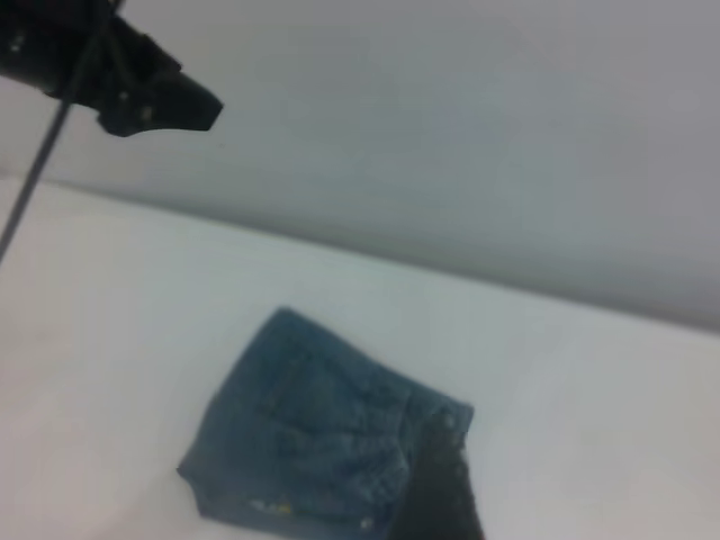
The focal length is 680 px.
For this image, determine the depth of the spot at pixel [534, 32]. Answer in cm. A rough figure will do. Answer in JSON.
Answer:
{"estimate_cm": 64}
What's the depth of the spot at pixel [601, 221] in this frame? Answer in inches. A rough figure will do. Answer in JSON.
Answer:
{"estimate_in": 32}
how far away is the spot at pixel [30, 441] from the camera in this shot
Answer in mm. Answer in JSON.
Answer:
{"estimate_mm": 818}
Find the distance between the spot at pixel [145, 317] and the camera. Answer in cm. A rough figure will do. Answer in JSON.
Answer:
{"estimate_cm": 92}
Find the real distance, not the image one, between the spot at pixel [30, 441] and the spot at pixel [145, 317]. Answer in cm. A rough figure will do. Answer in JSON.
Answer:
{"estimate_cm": 20}
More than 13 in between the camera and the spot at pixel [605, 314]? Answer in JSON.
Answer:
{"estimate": true}
